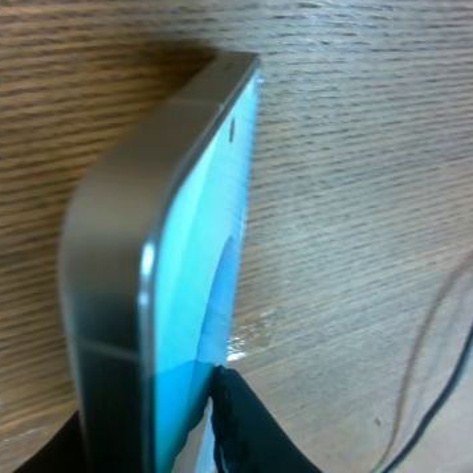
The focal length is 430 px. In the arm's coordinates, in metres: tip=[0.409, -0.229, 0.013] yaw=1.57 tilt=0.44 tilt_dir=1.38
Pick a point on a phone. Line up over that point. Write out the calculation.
Phone: pixel (157, 213)
Going straight down, the gripper lands at: (136, 313)
Gap right in the image ≈ -0.010 m, ignoring height (the point only appears right of the landing spot because of the viewpoint)
Gap up in the image ≈ 0.054 m
Image right, in the arm's axes = (cos(yaw), sin(yaw)) = (cos(1.57), sin(1.57)) = (0.001, 1.000)
Image up, in the arm's axes = (-sin(yaw), cos(yaw)) = (-1.000, 0.001)
Move = gap right × image right + gap up × image up = -0.010 × (0.001, 1.000) + 0.054 × (-1.000, 0.001) = (-0.054, -0.010) m
Target = tip + move = (0.409, -0.229) + (-0.054, -0.010) = (0.355, -0.239) m
Length of the move = √((-0.054)² + (-0.010)²) = 0.055 m
Lined up to begin with (within 0.02 m)? 0.055 ≥ 0.02, so no
